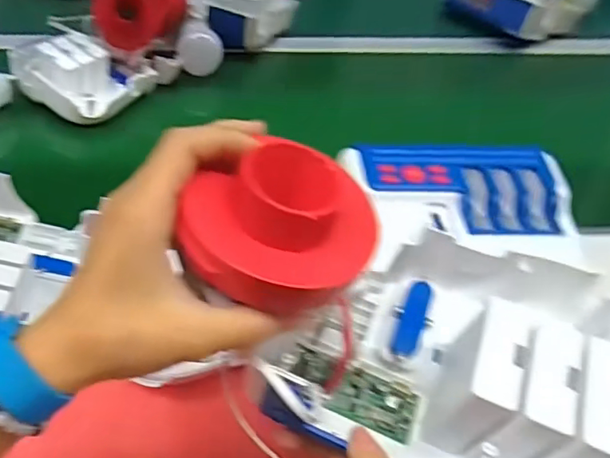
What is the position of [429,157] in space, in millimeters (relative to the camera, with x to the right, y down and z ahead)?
(95, -54, 478)

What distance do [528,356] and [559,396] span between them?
0.021 metres

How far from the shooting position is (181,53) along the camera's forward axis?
75.9 cm

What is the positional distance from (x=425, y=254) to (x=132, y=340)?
0.193 metres

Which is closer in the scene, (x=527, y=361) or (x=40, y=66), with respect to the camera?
(x=527, y=361)

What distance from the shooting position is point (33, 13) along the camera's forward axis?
92.0cm

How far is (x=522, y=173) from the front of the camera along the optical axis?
0.493m

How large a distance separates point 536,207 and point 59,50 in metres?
0.553

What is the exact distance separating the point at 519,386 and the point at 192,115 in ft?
2.130

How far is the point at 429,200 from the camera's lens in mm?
463

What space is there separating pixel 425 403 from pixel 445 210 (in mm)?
200

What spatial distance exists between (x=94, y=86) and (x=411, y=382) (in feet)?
1.874

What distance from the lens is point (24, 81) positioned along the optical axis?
654 millimetres

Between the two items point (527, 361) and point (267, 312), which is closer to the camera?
point (267, 312)

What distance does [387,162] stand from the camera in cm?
46.4

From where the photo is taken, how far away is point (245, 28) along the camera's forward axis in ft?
2.667

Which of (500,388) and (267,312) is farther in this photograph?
(500,388)

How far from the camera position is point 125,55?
0.724 metres

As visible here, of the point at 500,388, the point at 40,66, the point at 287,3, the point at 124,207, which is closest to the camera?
the point at 124,207

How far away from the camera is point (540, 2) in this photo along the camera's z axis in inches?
37.81

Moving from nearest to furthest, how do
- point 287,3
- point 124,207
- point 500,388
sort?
point 124,207 < point 500,388 < point 287,3

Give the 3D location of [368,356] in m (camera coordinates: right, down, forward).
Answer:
(0.033, 0.072, 0.310)

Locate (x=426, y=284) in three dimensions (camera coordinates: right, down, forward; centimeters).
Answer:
(6.8, 3.5, 33.7)
